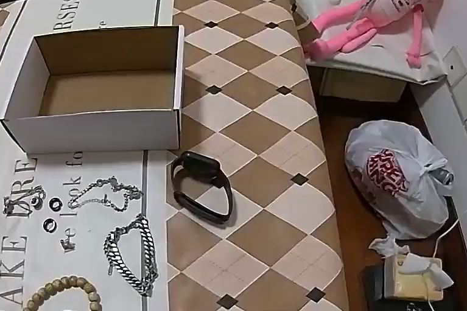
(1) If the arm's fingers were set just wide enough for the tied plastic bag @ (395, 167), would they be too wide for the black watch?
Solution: yes
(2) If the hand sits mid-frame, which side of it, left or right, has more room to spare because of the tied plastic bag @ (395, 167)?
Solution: left
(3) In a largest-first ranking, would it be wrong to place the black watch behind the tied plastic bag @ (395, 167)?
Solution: no
